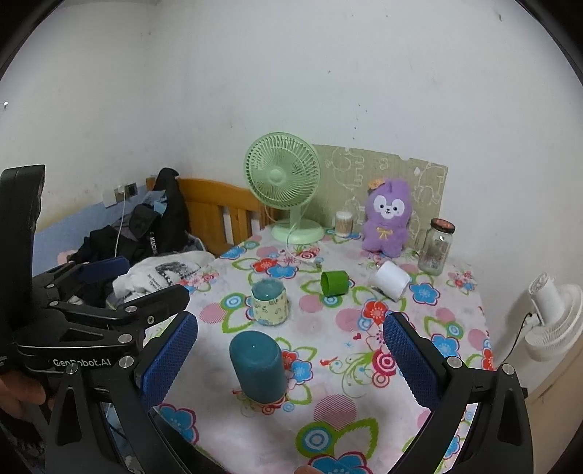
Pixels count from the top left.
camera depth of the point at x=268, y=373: 21.7 cm
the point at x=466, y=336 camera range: 33.1 cm
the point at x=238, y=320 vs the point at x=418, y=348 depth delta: 33.4 cm
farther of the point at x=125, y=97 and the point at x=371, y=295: the point at x=125, y=97
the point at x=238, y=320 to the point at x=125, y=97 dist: 171.9 cm
